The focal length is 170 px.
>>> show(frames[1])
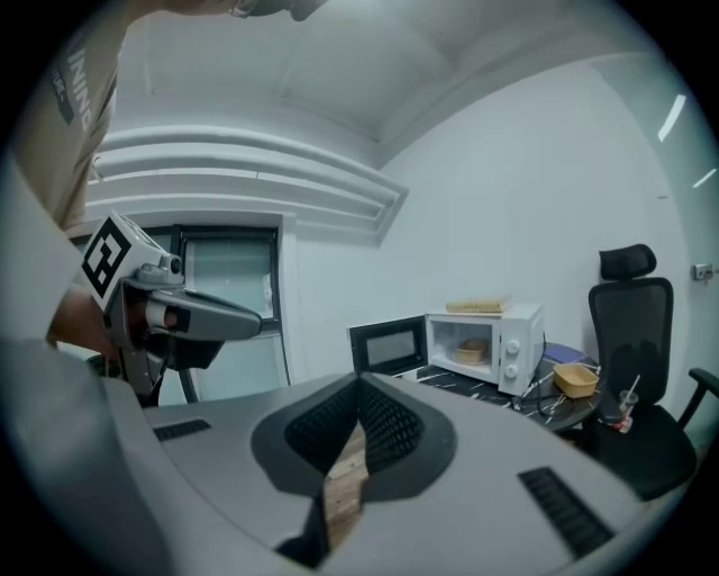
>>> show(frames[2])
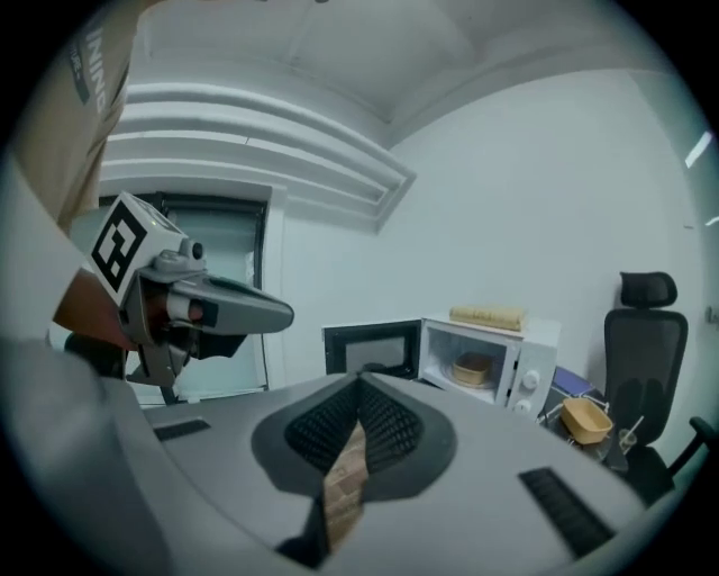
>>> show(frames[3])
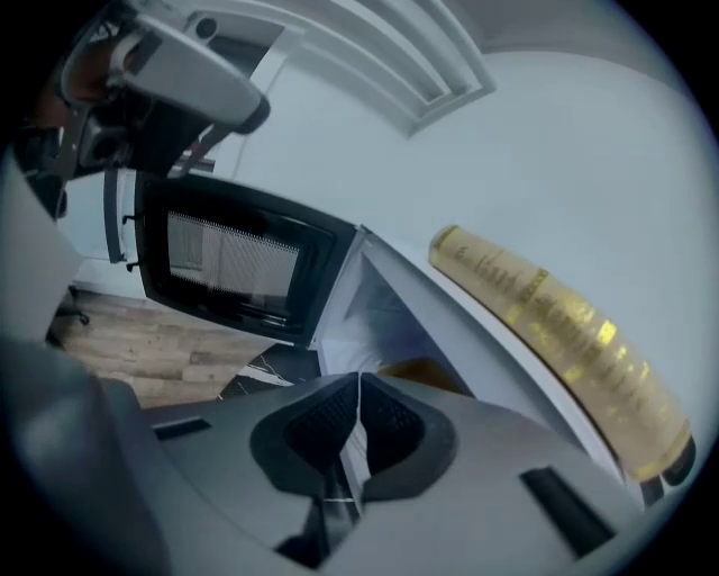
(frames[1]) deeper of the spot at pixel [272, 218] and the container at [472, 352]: The spot at pixel [272, 218].
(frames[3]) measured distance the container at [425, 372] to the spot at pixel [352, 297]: 0.19 m.
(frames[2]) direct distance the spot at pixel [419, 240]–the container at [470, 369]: 1.03 m.
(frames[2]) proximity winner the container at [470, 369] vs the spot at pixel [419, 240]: The container at [470, 369].
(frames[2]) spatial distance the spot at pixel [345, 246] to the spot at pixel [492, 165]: 1.28 m.
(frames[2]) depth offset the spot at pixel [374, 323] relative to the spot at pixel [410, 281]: -0.83 m.
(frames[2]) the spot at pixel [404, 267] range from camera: 1.41 m.
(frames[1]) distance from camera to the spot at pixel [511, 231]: 0.83 m.
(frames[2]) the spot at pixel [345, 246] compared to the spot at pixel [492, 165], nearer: The spot at pixel [492, 165].
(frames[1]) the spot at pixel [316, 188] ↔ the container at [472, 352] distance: 1.61 m.
